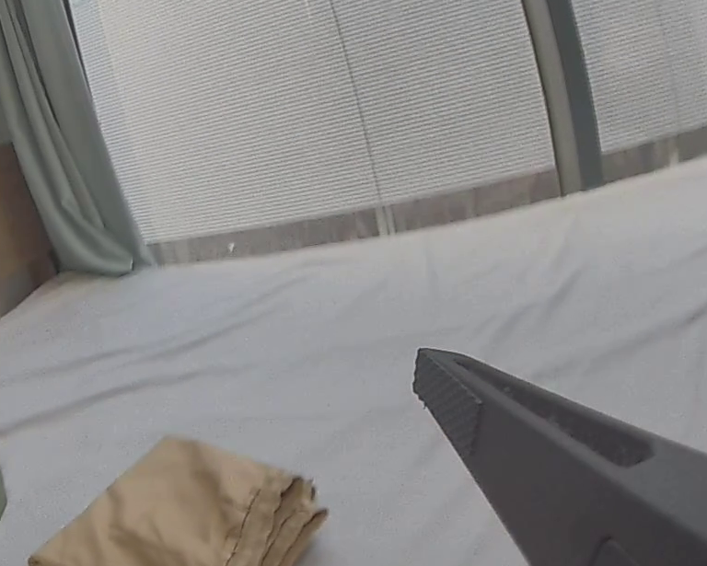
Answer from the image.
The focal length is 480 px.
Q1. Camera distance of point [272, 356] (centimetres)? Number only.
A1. 84.7

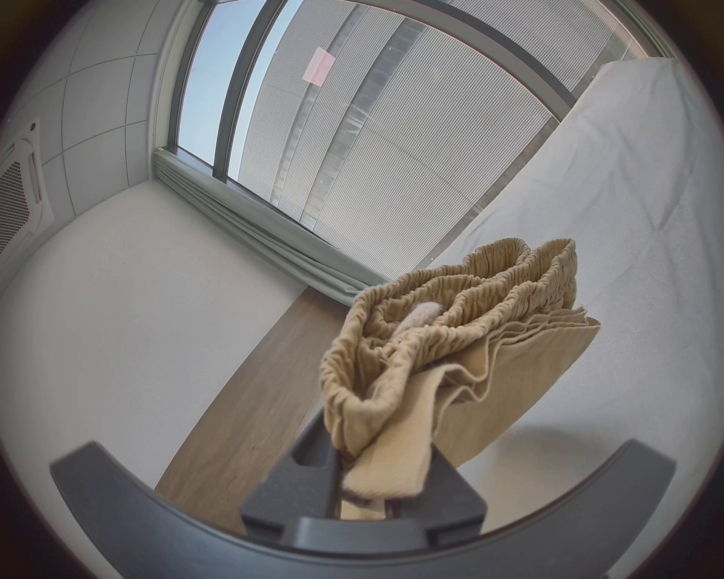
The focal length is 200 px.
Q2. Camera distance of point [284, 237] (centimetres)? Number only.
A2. 111.3

